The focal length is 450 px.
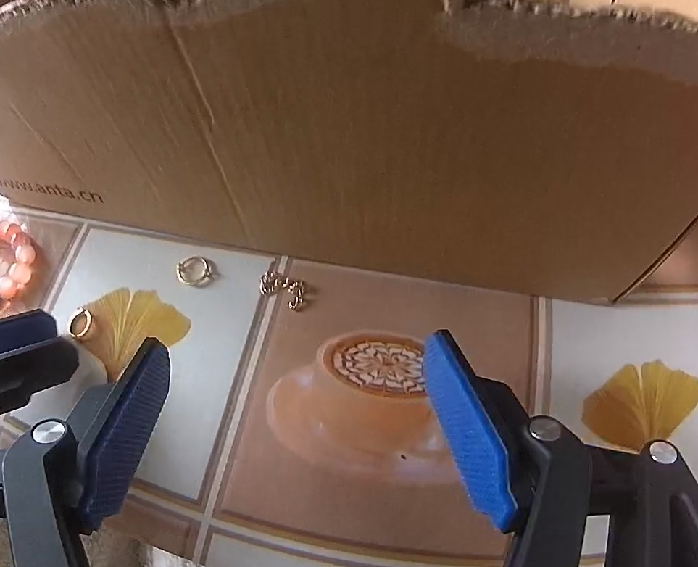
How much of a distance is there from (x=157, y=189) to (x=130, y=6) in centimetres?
7.6

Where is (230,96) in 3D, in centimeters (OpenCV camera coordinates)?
(-2.7, -4.2, 9.3)

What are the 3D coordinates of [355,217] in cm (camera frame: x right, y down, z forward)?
(0.2, -1.9, 13.0)

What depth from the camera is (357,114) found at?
9.2cm

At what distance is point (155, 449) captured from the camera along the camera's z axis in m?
0.13

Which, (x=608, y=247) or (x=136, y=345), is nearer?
(x=608, y=247)

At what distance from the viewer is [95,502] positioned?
6.2cm

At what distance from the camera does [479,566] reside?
0.372 ft

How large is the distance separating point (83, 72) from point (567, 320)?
170 millimetres

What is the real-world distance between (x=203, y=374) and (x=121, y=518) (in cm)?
6.0

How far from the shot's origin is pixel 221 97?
0.307 feet

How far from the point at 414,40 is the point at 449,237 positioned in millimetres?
67

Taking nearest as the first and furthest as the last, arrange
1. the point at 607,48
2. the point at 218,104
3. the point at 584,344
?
the point at 607,48
the point at 218,104
the point at 584,344

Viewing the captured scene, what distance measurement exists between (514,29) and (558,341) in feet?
0.36

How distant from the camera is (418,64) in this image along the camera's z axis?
0.08m

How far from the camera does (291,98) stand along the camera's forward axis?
0.09m

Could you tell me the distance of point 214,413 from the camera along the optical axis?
5.45 inches

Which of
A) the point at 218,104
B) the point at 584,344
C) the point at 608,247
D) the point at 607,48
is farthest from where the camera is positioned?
the point at 584,344

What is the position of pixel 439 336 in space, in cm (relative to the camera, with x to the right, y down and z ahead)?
(2.4, 1.4, 11.4)

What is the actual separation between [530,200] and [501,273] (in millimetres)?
40

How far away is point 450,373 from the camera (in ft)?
0.34

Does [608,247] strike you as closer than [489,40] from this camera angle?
No

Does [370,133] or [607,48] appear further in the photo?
[370,133]
